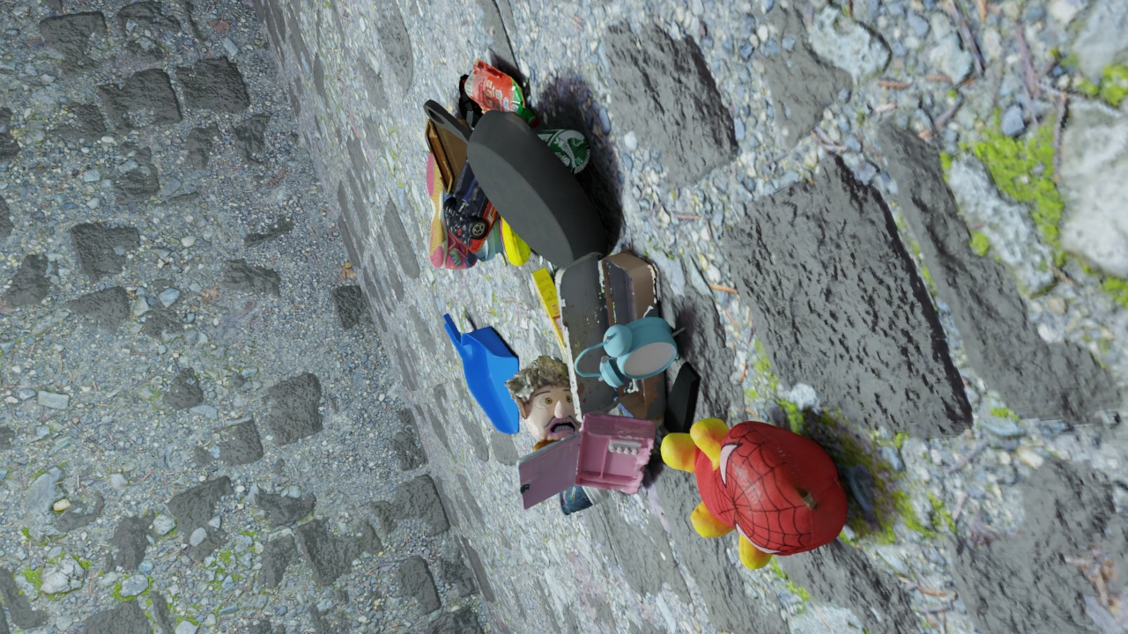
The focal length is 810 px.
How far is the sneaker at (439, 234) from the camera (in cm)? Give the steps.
Edges: (428, 155), (472, 266)
Physical span parallel to the image plane ~ 20.6 cm
Apparent span = sqrt((472 - 428)**2 + (266 - 155)**2) = 119 px
Depth = focal length * physical span / apparent span = 810 * 20.6 / 119 = 140.2 cm
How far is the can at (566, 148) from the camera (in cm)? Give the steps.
Edges: (543, 130), (581, 172)
Physical span parallel to the image plane ~ 6.8 cm
Apparent span = sqrt((581 - 543)**2 + (172 - 130)**2) = 57 px
Depth = focal length * physical span / apparent span = 810 * 6.8 / 57 = 96.6 cm
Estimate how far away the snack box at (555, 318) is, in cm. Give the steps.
Edges: (539, 268), (570, 361)
Physical span parallel to the image plane ~ 14.1 cm
Apparent span = sqrt((570 - 539)**2 + (361 - 268)**2) = 98 px
Depth = focal length * physical span / apparent span = 810 * 14.1 / 98 = 116.5 cm
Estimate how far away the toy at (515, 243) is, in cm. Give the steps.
Edges: (499, 221), (530, 256)
Physical span parallel to the image plane ~ 6.9 cm
Apparent span = sqrt((530 - 499)**2 + (256 - 221)**2) = 47 px
Depth = focal length * physical span / apparent span = 810 * 6.9 / 47 = 118.9 cm
